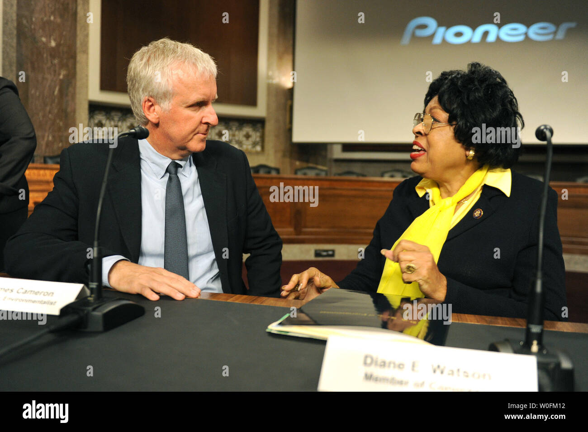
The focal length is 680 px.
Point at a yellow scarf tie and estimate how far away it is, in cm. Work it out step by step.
Position in the image: (428, 235)
Endpoints: (386, 292), (484, 165)
Apparent size = sqrt((484 - 386)^2 + (292 - 165)^2) = 160 px
Real size: about 35.9 cm
Distance from the camera = focal length * real size / apparent size = 680 * 35.9 / 160 = 152.6 cm
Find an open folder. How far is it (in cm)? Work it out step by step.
Position in the image: (367, 318)
Endpoints: (268, 325), (450, 318)
Apparent size = sqrt((450 - 268)^2 + (325 - 318)^2) = 182 px
Real size: about 29.5 cm
Distance from the camera = focal length * real size / apparent size = 680 * 29.5 / 182 = 110.2 cm
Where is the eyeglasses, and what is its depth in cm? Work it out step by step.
Position in the image: (427, 122)
Endpoints: (413, 119), (454, 125)
Apparent size = sqrt((454 - 413)^2 + (125 - 119)^2) = 41 px
Real size: about 9.7 cm
Distance from the camera = focal length * real size / apparent size = 680 * 9.7 / 41 = 160.9 cm
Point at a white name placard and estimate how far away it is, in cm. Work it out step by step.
Position in the image: (420, 367)
Endpoints: (323, 364), (535, 373)
Apparent size = sqrt((535 - 323)^2 + (373 - 364)^2) = 212 px
Real size: about 27.4 cm
Distance from the camera = focal length * real size / apparent size = 680 * 27.4 / 212 = 87.9 cm
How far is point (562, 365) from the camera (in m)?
0.903
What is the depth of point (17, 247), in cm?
138.7
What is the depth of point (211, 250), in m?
1.603
